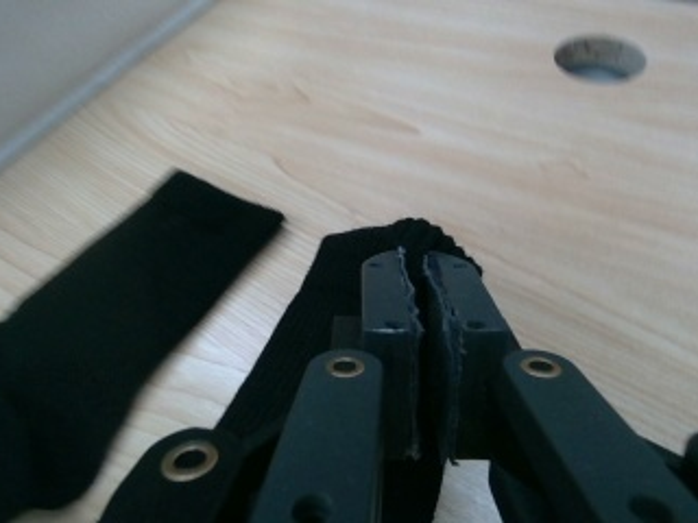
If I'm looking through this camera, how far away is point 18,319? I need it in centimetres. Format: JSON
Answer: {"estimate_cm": 20}
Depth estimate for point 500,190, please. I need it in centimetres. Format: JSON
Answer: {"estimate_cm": 21}
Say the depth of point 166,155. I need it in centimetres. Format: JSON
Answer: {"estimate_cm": 26}
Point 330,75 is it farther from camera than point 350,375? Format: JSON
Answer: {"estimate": true}
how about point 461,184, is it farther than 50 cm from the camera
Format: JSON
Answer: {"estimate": false}
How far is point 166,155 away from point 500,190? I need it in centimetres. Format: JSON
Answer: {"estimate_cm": 17}
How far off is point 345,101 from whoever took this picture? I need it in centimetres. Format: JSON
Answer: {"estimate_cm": 27}
